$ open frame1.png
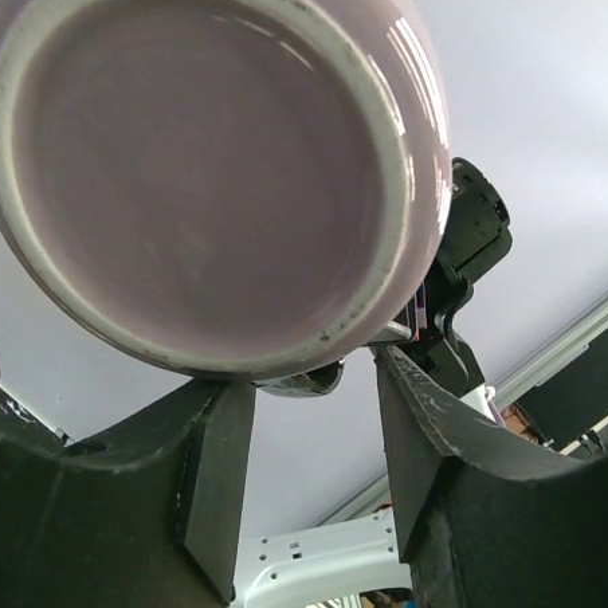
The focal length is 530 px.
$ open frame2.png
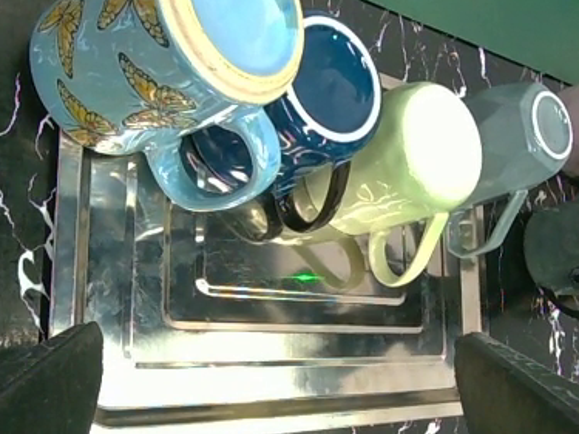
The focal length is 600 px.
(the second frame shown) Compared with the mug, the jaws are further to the right in the image.
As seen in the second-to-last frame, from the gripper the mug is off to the left.
